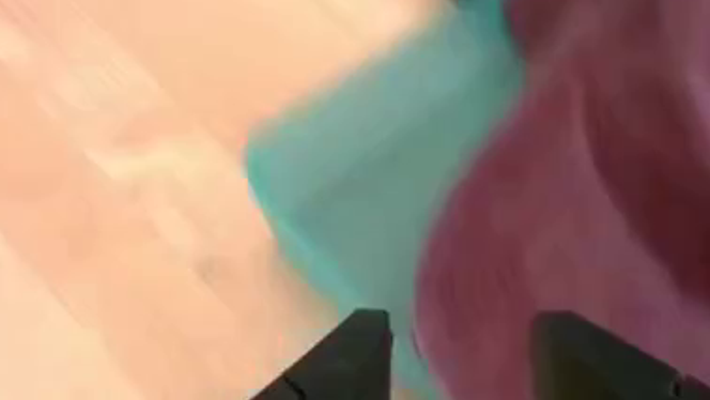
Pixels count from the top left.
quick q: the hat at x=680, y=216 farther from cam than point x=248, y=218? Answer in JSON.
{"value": false}
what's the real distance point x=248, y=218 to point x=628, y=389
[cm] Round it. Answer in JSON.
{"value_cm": 22}
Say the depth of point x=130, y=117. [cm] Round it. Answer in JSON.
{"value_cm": 29}
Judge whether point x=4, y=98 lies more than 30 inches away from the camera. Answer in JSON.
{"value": false}
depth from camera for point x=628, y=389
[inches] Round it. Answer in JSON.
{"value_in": 3}
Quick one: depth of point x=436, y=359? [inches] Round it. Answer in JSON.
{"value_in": 8}
